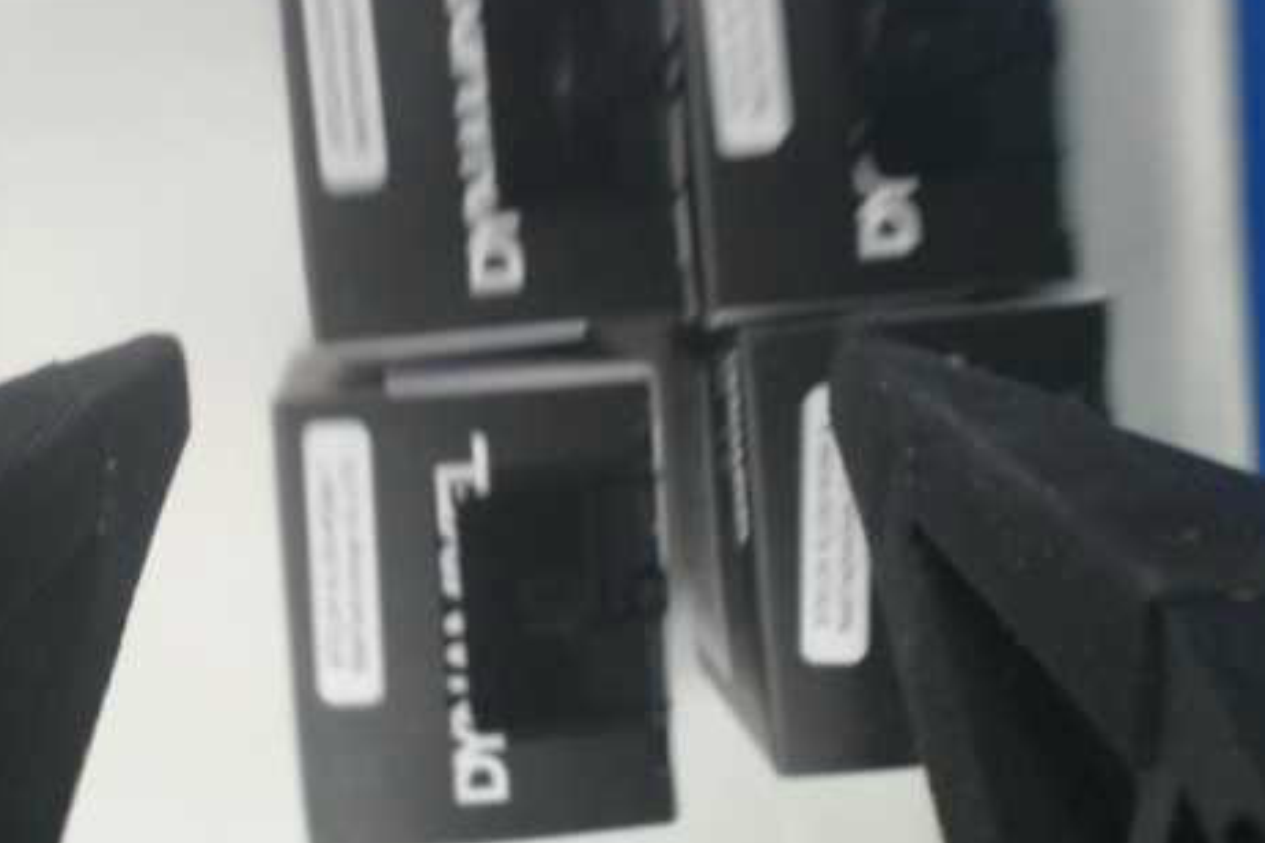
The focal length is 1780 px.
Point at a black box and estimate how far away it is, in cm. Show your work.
Location: (465, 506)
Edges: (463, 365), (484, 839)
Span in pixels = sqrt((484 - 463)^2 + (839 - 365)^2) = 474 px
Physical span ≈ 6.0 cm
Depth = focal length * physical span / span in pixels = 1780 * 6.0 / 474 = 22.5 cm
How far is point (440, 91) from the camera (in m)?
0.217
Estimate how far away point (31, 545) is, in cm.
11.4
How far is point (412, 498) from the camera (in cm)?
22.1
